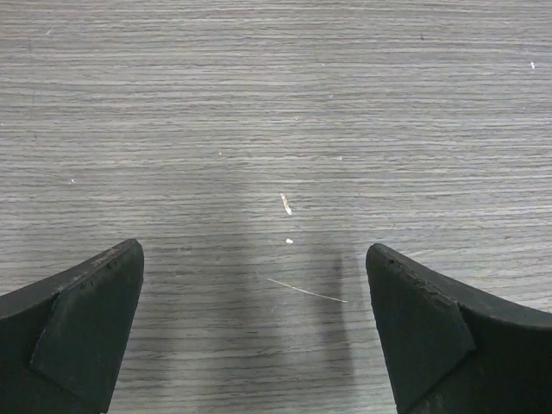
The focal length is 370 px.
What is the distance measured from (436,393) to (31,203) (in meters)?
0.174

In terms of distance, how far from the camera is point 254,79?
192 mm

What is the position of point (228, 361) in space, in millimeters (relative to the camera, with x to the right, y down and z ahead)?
(-20, 64, 153)

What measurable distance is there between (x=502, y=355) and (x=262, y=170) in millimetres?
130

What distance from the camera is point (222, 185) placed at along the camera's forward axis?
0.572 feet

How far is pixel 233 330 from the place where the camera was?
0.514 feet

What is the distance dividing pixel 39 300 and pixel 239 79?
14.6 cm

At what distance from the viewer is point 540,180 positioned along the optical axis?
7.40 inches

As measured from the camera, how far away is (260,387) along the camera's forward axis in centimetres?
15.1

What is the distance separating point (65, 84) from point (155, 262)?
0.103 metres

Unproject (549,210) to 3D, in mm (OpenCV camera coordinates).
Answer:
(133, 1, 184)

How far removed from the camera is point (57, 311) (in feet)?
0.263

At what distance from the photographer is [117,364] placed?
11.3 centimetres

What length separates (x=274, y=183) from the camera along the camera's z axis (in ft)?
0.580

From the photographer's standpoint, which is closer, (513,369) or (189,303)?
(513,369)

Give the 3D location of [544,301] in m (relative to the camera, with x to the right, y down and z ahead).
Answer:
(0.121, 0.043, 0.171)

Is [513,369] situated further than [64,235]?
No

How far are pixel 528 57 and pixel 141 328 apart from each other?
0.798 ft

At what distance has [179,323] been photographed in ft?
0.511

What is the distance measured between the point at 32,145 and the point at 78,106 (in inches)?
1.12
